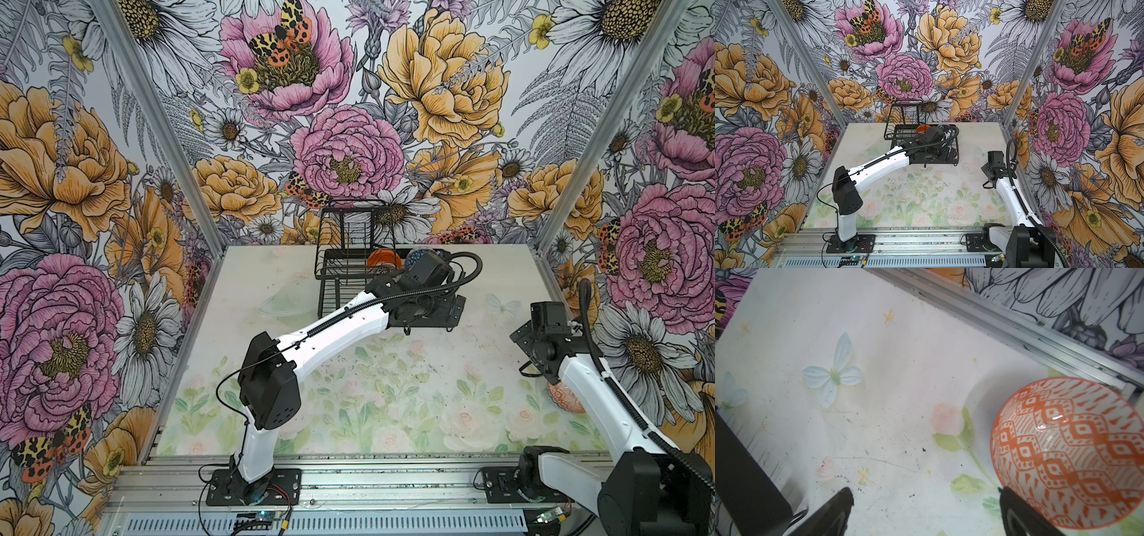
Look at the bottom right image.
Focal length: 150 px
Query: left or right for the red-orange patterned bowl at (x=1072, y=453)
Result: Confirmed: right.
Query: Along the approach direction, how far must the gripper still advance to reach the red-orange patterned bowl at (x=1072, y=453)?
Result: 0.061m along the approach axis.
